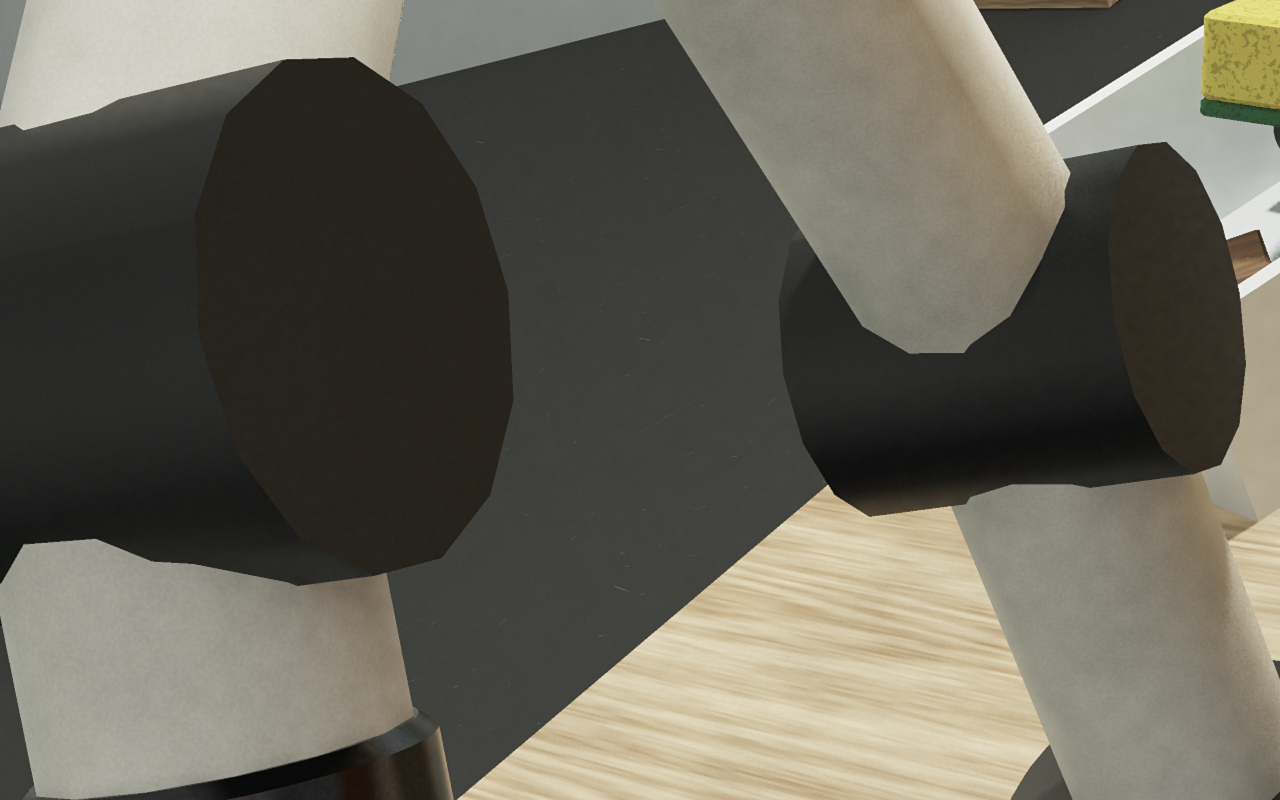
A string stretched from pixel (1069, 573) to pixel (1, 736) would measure 239 centimetres.
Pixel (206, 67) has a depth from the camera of 55 centimetres.
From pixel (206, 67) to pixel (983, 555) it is 38 centimetres.
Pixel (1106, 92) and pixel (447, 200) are 74 centimetres apart.
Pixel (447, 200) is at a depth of 56 centimetres.
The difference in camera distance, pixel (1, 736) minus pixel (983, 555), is 225 centimetres.
